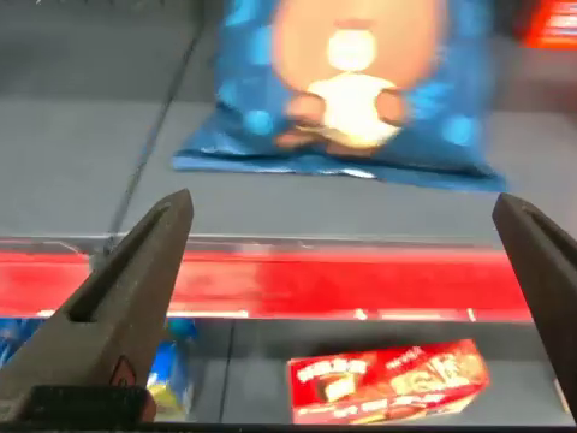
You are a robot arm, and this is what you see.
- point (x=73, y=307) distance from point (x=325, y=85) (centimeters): 16.2
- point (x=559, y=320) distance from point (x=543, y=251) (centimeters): 1.6
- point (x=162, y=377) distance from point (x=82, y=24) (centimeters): 37.8
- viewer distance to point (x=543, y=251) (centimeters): 9.1
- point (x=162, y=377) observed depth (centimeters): 45.4
